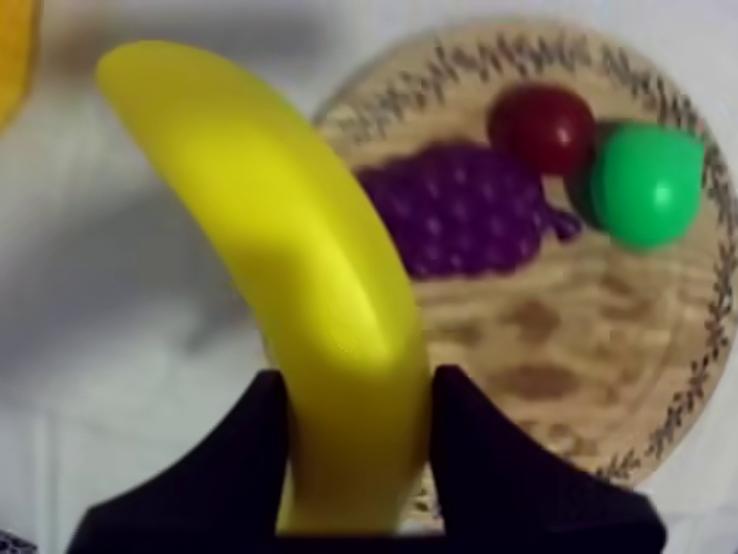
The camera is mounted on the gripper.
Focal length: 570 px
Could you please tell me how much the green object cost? Sorry, the photo can't show its price.
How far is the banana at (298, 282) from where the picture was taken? Around 10.8 cm
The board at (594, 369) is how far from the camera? Around 35.3 cm
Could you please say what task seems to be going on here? Picking and placing toy fruit.
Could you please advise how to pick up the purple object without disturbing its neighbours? Grip it gently around its middle.
